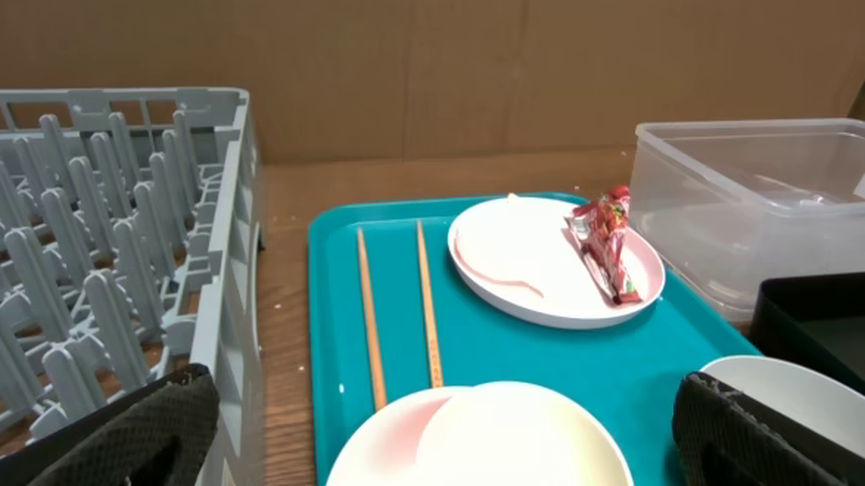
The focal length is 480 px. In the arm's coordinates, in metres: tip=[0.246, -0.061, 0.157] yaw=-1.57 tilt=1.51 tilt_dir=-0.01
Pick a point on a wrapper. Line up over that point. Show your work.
Wrapper: pixel (606, 245)
Going straight down, the gripper lands: below the image
Error right in the image ≈ 0.148 m
Error up in the image ≈ 0.284 m
Image right, in the arm's axes = (cos(yaw), sin(yaw)) = (cos(-1.57), sin(-1.57)) = (0.001, -1.000)
Image up, in the arm's axes = (-sin(yaw), cos(yaw)) = (1.000, 0.001)
Move = error right · image right + error up · image up = 0.148 · (0.001, -1.000) + 0.284 · (1.000, 0.001) = (0.284, -0.148) m
Goal = tip + move = (0.246, -0.061) + (0.284, -0.148) = (0.530, -0.209) m
Length of the move = √(0.284² + (-0.148)²) = 0.320 m
Lined up already (within 0.02 m)? 0.320 ≥ 0.02, so no
